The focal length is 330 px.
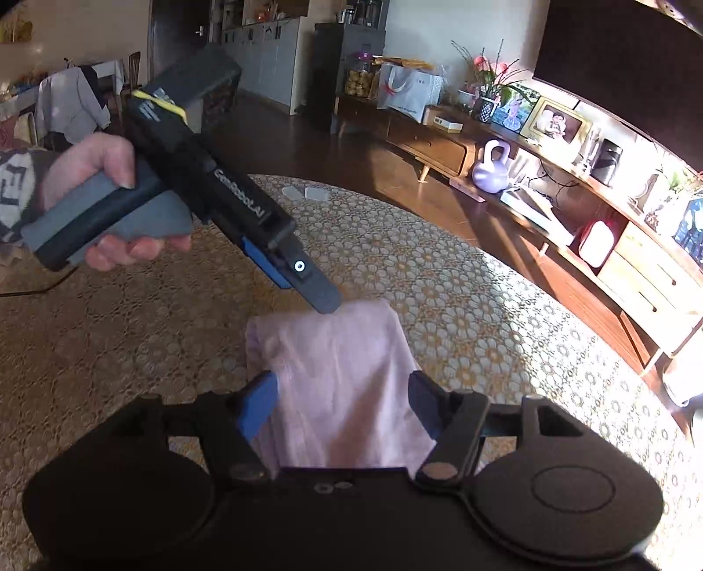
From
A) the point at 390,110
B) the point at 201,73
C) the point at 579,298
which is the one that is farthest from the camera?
the point at 390,110

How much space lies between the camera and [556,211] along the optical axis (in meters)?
1.334

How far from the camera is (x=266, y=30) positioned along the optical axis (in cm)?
245.8

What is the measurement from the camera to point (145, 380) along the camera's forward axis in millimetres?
229

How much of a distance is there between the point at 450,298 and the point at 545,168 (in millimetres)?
1571

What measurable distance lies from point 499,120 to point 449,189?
521 millimetres

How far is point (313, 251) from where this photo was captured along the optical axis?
1.200 ft

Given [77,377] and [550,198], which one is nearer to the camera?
[77,377]

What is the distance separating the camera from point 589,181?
3.458 feet

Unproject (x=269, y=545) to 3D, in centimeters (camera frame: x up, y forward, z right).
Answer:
(-4.0, 4.1, -1.3)

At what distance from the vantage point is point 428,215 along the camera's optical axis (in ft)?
4.908

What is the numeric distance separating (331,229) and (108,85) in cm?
305.3

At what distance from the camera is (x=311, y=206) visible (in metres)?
0.444

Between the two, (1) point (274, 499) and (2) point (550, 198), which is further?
(2) point (550, 198)

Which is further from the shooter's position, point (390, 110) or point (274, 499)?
point (390, 110)

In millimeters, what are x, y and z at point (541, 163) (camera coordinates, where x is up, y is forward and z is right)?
(730, 1395, 1036)

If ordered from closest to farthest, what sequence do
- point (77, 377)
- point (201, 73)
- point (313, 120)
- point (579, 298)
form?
point (201, 73), point (77, 377), point (579, 298), point (313, 120)

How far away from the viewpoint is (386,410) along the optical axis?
0.232 meters

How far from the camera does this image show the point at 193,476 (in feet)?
0.169

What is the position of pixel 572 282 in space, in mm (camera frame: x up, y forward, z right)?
(90, 1296, 1083)

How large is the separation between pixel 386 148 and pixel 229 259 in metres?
2.108

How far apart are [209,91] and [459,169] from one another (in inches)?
62.03

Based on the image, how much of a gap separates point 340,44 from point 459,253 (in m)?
2.154
